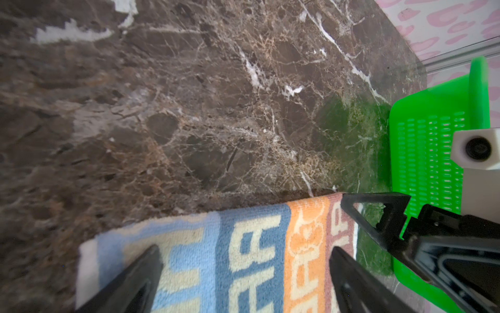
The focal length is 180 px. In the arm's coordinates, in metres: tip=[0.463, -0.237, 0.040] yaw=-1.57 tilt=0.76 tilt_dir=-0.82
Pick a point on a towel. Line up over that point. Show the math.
Towel: at (245, 260)
Where the gripper would land: (221, 241)
Offset right in the picture ≈ 0.020 m
Offset up in the picture ≈ -0.016 m
Picture right, in the arm's axes = (cos(yaw), sin(yaw)) = (cos(-1.57), sin(-1.57)) = (0.001, -1.000)
Picture up, in the arm's axes = (-sin(yaw), cos(yaw)) = (1.000, 0.001)
Move = offset right × picture right + offset up × picture up = 0.020 × (0.001, -1.000) + (-0.016) × (1.000, 0.001) = (-0.016, -0.020) m
Goal = tip + move = (0.463, -0.237) + (-0.016, -0.020) = (0.447, -0.257) m
Distance to move = √((-0.016)² + (-0.020)²) = 0.026 m
Already lined up (within 0.02 m)? 0.026 ≥ 0.02, so no
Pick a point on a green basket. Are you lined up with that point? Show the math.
Green basket: at (448, 108)
Where the gripper would land: (221, 241)
Offset right in the picture ≈ 0.301 m
Offset up in the picture ≈ 0.113 m
Picture right, in the arm's axes = (cos(yaw), sin(yaw)) = (cos(-1.57), sin(-1.57)) = (0.001, -1.000)
Picture up, in the arm's axes = (-sin(yaw), cos(yaw)) = (1.000, 0.001)
Move = offset right × picture right + offset up × picture up = 0.301 × (0.001, -1.000) + 0.113 × (1.000, 0.001) = (0.113, -0.301) m
Goal = tip + move = (0.463, -0.237) + (0.113, -0.301) = (0.576, -0.538) m
Distance to move = √(0.113² + (-0.301)²) = 0.322 m
Lined up (within 0.02 m)? 0.322 ≥ 0.02, so no
